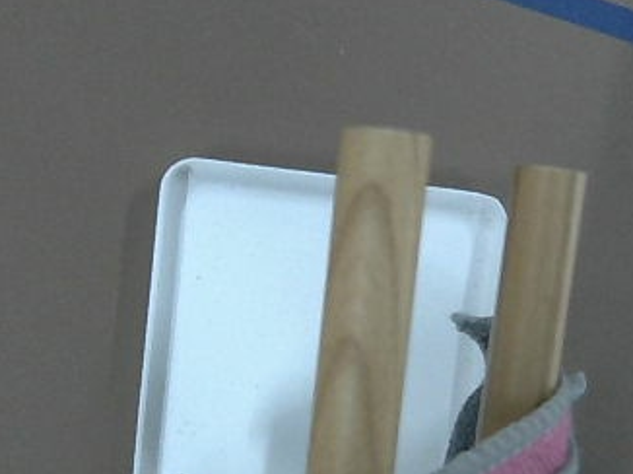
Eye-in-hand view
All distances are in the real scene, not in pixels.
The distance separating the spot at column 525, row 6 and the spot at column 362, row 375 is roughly 7.2 in.
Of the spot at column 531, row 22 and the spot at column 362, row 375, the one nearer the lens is the spot at column 362, row 375.
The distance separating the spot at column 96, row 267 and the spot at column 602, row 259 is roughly 6.3 in.
